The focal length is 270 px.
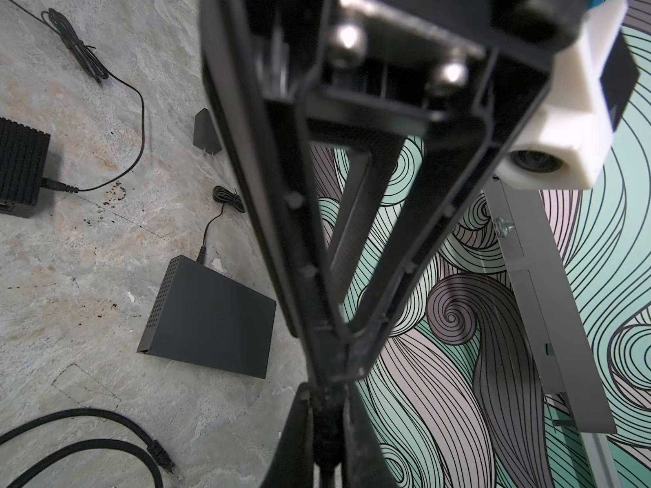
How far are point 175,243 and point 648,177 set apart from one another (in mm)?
671

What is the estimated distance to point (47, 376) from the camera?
225 millimetres

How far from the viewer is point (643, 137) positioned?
1.324 feet

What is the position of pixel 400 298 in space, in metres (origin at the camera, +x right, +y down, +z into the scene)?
(0.019, 0.013, 0.071)

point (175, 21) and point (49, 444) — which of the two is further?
point (175, 21)

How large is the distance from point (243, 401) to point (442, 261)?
42.8 centimetres

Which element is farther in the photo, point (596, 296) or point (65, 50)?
point (596, 296)

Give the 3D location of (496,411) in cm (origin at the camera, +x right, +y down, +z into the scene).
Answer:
(31.4, 28.9, 51.0)

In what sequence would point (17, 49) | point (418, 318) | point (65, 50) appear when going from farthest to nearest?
point (418, 318)
point (65, 50)
point (17, 49)

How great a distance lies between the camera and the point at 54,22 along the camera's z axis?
27.8 centimetres

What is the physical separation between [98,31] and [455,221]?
461 mm

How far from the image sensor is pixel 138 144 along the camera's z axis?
0.333 meters

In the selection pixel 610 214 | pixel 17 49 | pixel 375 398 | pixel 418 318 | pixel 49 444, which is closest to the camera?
pixel 49 444

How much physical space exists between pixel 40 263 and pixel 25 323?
1.80 inches

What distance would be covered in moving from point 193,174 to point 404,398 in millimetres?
577

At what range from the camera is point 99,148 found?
29.7 cm

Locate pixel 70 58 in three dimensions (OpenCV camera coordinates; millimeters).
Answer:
(-274, -186, 294)

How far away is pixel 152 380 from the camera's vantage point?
0.287 m

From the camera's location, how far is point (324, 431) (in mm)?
80

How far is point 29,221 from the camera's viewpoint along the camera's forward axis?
23.8cm

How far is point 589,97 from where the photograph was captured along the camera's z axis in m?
0.084

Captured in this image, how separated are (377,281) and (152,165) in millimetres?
368

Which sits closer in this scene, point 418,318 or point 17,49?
point 17,49
